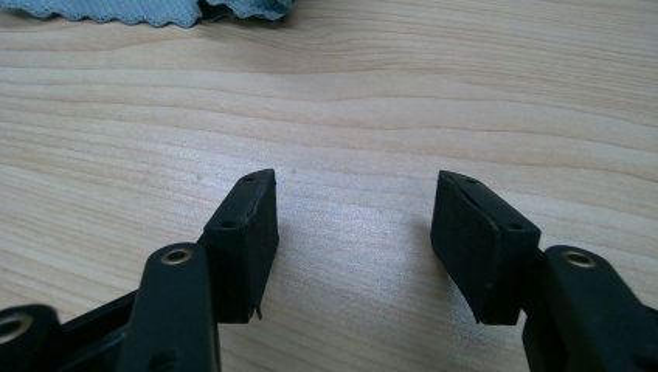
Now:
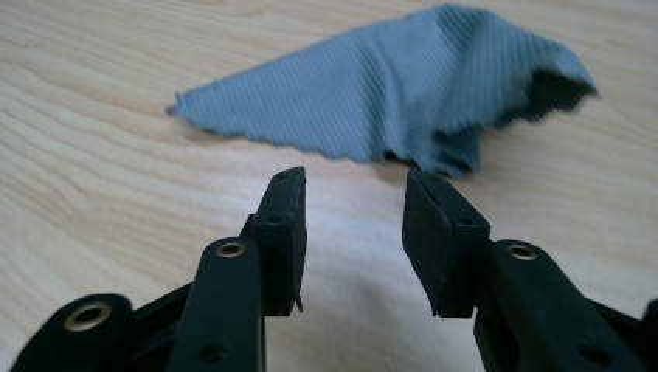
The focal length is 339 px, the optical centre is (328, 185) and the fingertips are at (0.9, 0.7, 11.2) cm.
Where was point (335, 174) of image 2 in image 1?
[160, 39]
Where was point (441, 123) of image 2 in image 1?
out of view
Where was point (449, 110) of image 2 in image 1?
out of view
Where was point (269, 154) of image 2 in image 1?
[91, 29]
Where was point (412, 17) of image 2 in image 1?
out of view
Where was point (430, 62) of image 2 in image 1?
out of view
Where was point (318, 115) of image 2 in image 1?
out of view
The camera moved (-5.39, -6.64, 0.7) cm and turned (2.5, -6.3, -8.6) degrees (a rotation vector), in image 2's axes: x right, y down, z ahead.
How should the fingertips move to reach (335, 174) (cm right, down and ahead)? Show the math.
Same point in image 1: (160, 39)
Lens distortion: small
Corrected for the turn = (160, 39) rotated by (-2.5, 6.3, 8.6) degrees = (227, 43)
Disparity in y = 43 − 174 = -131 px
Pixels from centre = 43 − 185 = -142 px
Depth = (focal length × move down − pixels from centre × move ahead) ÷ disparity = (339 × (-6.64) − (-142) × 0.7) ÷ (-131) = (-2250.96 − (-99.4)) ÷ (-131) = -2151.56 ÷ (-131) = 16.4 cm
Right of the camera = (x − centre x) × depth ÷ focal length = (335 − 328) × 16.4 ÷ 339 = 0.3 cm
Down from the camera = (y − centre y) × depth ÷ focal length = (174 − 185) × 16.4 ÷ 339 = -0.5 cm
Offset = (right, down, depth) − fingertips = (0.3, -0.5, 16.4) − (0.9, 0.7, 11.2) = (-0.6, -1.2, 5.2) cm
Between the fingers? no
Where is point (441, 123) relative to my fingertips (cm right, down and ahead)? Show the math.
Same point in image 1: out of view, so can't triangulate
Estimated depth ≈ 16.6 cm
Right of the camera = (x − centre x) × depth ÷ focal length = (441 − 328) × 16.6 ÷ 339 = 5.5 cm
Down from the camera = (y − centre y) × depth ÷ focal length = (123 − 185) × 16.6 ÷ 339 = -3.0 cm
Offset = (right, down, depth) − fingertips = (5.5, -3.0, 16.6) − (0.9, 0.7, 11.2) = (4.6, -3.7, 5.4) cm
Between the fingers? no
